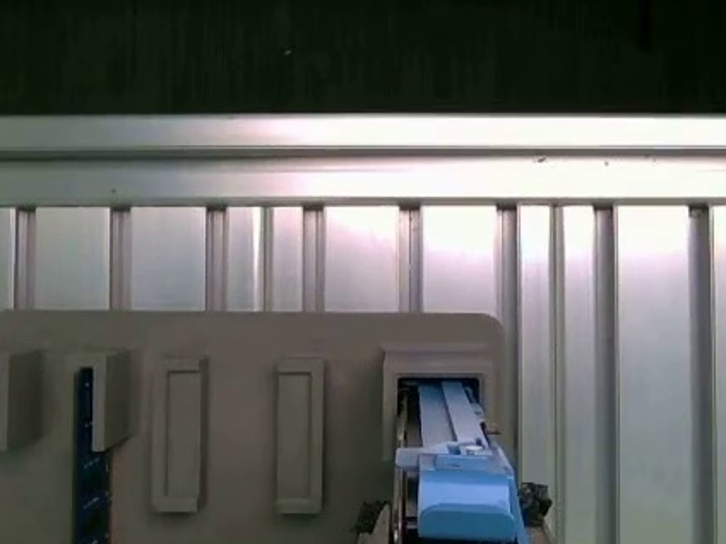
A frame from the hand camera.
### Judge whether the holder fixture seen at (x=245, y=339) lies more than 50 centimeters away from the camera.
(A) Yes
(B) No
(B)

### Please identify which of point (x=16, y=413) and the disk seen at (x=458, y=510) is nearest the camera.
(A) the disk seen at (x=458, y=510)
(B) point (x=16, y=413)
(A)

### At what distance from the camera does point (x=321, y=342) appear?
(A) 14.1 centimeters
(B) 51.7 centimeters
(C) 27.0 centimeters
(C)

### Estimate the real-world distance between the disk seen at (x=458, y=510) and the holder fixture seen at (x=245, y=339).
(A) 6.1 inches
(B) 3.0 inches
(A)

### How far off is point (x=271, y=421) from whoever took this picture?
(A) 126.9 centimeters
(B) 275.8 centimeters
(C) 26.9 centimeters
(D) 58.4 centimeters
(C)

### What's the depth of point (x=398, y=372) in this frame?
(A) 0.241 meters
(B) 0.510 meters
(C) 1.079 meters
(A)

